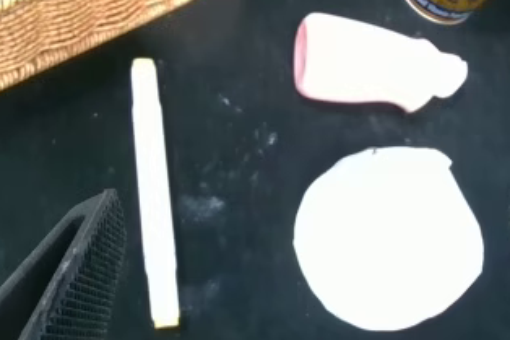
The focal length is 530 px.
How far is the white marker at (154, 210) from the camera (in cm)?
29.8
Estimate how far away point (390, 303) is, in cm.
27.6
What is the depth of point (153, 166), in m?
0.285
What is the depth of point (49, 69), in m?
0.296
